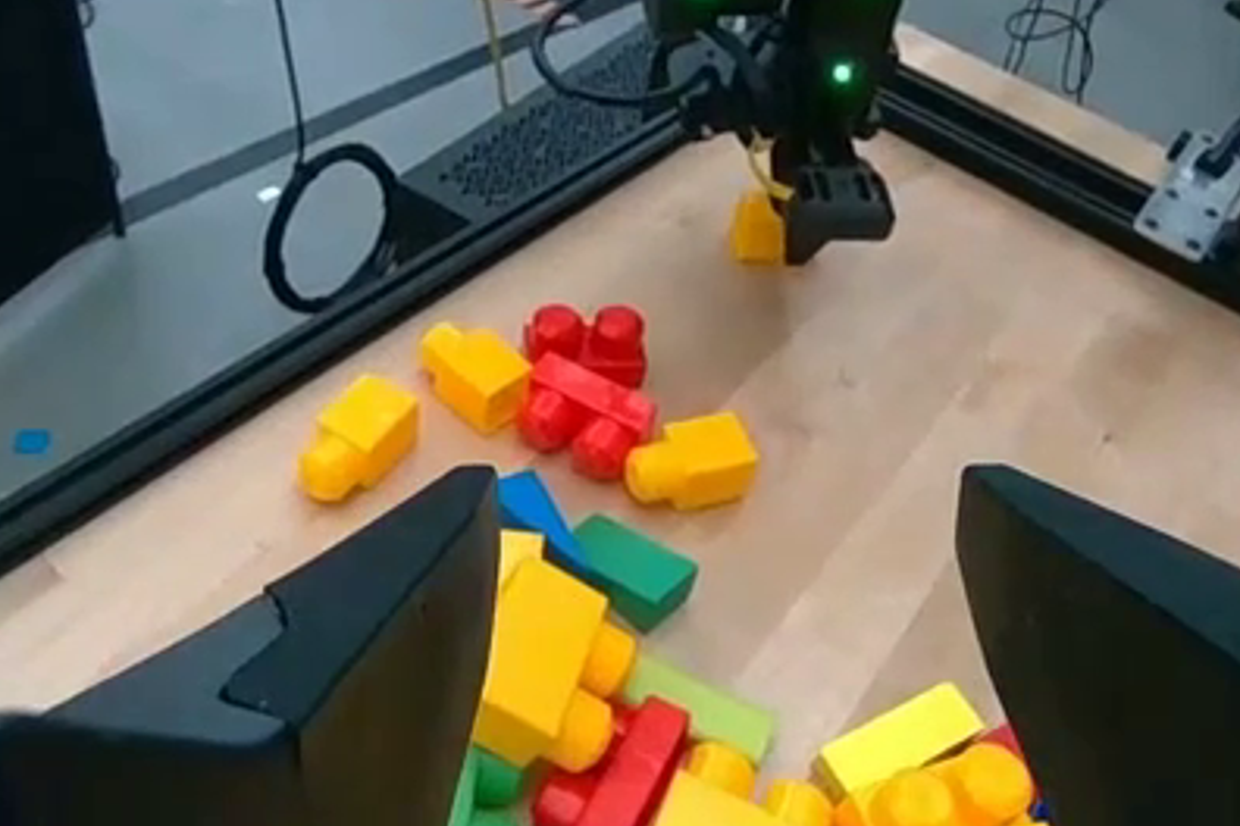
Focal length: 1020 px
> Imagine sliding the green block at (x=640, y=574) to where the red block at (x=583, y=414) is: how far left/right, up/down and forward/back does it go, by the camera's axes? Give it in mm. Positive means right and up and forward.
(-27, 66, 49)
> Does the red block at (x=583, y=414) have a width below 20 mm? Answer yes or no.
no
